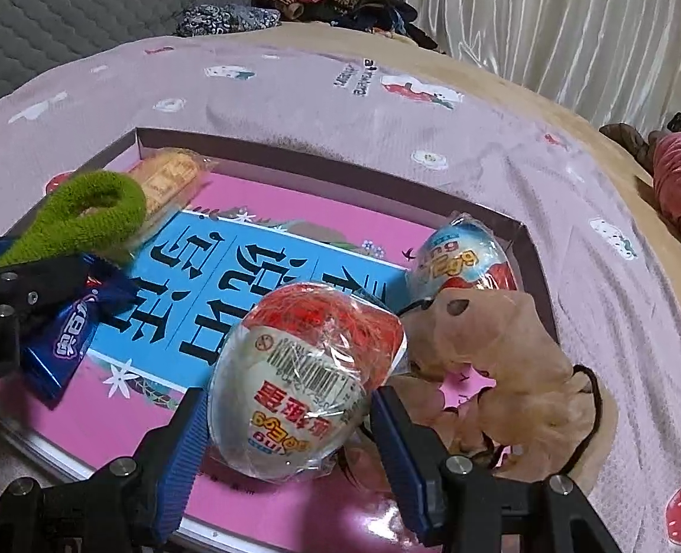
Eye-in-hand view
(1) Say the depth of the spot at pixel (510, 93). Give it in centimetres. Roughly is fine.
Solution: Maybe 87 cm.
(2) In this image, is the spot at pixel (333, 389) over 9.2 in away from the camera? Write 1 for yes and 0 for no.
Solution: 0
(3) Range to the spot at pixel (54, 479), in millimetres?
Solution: Close to 96 mm.
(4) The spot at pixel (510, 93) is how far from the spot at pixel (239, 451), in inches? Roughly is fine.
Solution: Just about 43 in.
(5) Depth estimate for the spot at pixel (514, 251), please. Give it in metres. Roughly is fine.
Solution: Depth: 0.23 m.
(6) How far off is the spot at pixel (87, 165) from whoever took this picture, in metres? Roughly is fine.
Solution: 0.20 m or so.
